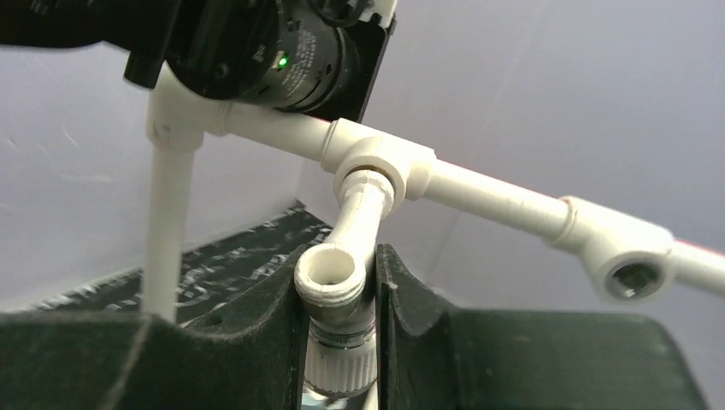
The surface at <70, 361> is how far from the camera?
Depth: 3.1cm.
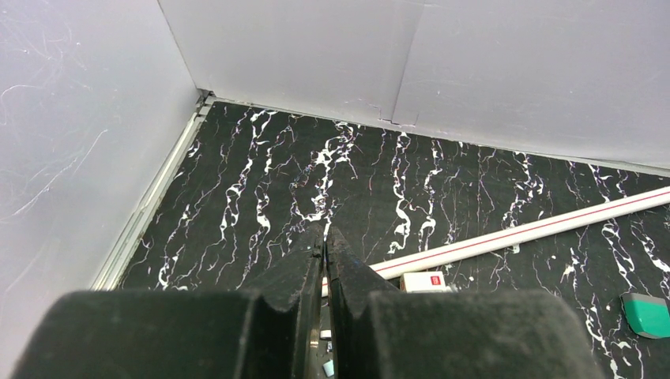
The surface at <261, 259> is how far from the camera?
Depth: 50.7cm.
